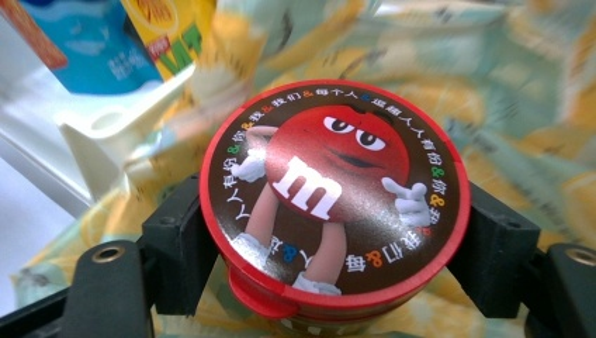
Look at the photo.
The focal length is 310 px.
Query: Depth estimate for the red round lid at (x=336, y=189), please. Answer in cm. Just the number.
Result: 7.3
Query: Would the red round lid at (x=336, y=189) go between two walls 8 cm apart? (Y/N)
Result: Y
